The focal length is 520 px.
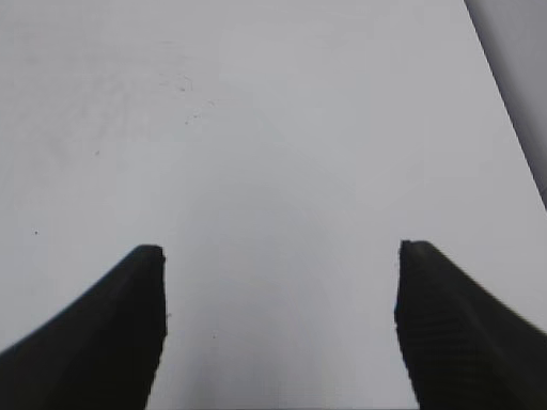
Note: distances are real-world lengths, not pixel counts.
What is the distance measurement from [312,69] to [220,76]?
0.296ft

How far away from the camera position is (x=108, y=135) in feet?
1.383

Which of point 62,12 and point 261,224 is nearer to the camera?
point 261,224

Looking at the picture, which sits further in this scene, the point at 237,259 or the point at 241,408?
the point at 237,259

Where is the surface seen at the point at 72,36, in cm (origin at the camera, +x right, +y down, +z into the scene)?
(-18.2, -15.2, 47.5)

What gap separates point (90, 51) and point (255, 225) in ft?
0.740

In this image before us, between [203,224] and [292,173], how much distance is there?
3.42 inches

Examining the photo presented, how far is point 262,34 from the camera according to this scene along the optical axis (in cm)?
51.7

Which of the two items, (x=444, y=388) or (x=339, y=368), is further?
(x=339, y=368)

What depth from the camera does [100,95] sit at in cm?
44.3

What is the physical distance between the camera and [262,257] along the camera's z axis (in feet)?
1.256

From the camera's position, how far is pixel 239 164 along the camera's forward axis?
42.5 cm

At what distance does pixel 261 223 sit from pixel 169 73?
0.173m

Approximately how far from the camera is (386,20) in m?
0.561

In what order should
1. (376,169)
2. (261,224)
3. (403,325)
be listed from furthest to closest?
(376,169)
(261,224)
(403,325)

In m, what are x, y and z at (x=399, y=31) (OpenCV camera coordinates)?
(0.135, -0.187, 0.554)

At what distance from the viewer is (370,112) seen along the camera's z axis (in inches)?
18.91

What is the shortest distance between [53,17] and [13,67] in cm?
7.2

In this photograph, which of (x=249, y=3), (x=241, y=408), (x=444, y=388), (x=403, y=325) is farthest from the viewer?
(x=249, y=3)

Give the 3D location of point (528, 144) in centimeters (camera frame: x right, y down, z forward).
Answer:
(24.8, -5.9, 50.3)

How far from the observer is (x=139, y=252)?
11.4 centimetres

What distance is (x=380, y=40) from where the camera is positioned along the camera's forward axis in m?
0.541

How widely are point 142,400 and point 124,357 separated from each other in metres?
0.017
